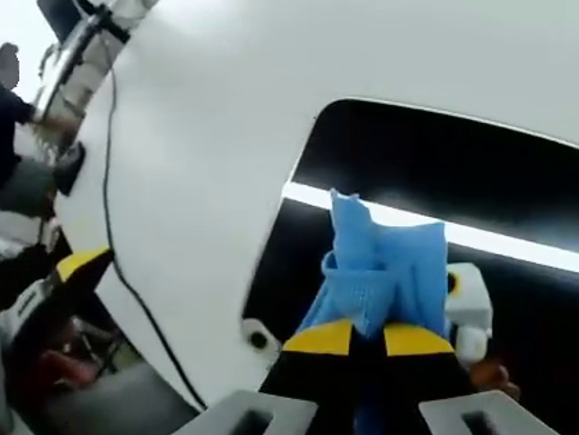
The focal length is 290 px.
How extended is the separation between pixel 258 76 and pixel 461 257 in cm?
20.3

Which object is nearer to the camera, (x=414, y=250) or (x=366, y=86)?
(x=414, y=250)

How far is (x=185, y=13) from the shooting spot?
37.0cm

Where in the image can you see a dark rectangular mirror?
(517, 187)

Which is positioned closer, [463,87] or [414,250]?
[414,250]

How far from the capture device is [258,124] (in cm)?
20.6

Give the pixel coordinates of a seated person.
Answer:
(0, 144)

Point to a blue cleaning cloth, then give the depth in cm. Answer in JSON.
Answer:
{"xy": [372, 261], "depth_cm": 10.7}

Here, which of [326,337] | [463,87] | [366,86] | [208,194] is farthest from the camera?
[208,194]

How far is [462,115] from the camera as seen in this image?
0.434 feet

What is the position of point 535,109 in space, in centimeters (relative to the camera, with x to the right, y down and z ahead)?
(13.6, -6.0, 11.2)

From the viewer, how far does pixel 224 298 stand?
0.186 meters

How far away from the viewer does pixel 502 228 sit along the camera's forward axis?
0.110m

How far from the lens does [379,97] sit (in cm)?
16.3

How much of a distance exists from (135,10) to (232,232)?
426.6 cm

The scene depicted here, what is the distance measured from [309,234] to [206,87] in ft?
0.622

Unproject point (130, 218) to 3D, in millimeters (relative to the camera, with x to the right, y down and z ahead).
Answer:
(-166, 5, 268)

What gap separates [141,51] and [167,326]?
0.455 metres

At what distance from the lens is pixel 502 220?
0.363 feet

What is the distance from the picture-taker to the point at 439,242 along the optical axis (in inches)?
4.12
